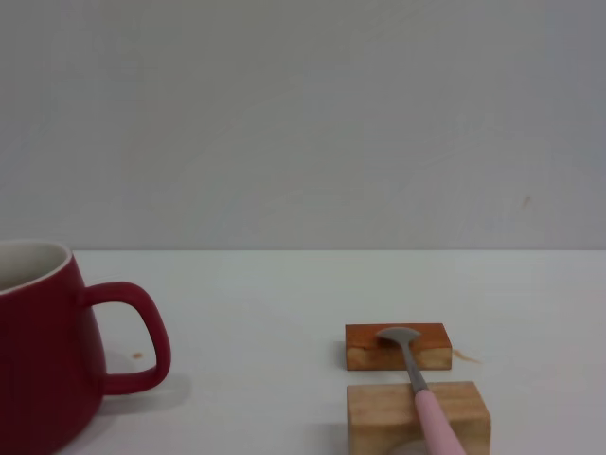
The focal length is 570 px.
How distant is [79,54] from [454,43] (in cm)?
29.9

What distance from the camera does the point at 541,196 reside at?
488 mm

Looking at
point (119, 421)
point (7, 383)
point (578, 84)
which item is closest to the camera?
point (7, 383)

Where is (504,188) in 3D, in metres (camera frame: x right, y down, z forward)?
(0.165, -0.034, 0.487)

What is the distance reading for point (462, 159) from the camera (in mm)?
479

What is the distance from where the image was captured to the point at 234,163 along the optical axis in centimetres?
49.6

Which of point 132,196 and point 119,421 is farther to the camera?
point 132,196

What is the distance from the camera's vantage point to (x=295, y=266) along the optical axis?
491 millimetres

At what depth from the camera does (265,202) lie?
0.51m

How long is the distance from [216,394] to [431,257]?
0.823ft

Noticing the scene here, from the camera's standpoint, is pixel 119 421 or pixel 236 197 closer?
pixel 119 421

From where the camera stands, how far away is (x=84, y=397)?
10.94 inches

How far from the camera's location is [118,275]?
0.48 metres

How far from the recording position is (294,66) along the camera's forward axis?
18.08 inches

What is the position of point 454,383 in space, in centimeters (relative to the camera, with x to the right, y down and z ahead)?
(6.8, 7.2, 27.0)

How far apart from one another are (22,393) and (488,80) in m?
0.38

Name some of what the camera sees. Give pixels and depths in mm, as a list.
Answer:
- spoon [422,396]: 248 mm
- small brown stain [137,356]: 360 mm

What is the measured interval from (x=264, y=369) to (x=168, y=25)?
0.924 feet
